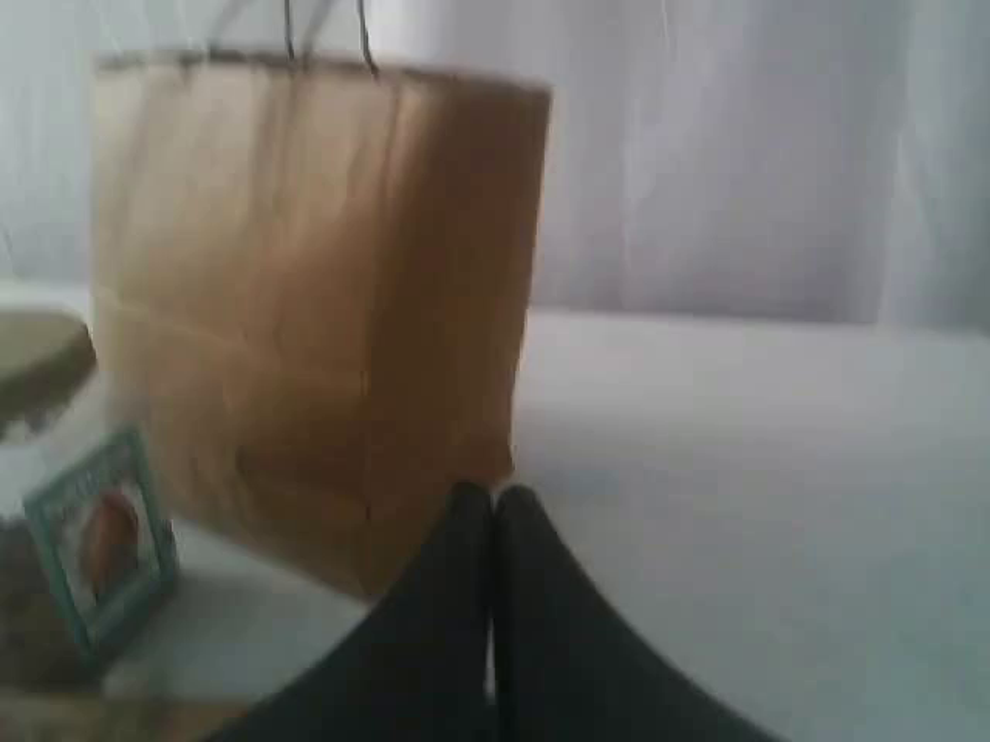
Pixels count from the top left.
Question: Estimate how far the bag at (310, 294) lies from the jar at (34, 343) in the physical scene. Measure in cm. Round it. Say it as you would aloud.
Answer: eleven centimetres

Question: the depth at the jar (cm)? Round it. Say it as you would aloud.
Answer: twenty-nine centimetres

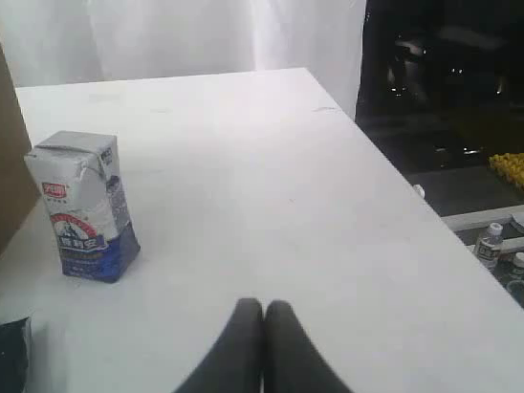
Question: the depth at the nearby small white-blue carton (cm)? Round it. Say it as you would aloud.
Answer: thirty-two centimetres

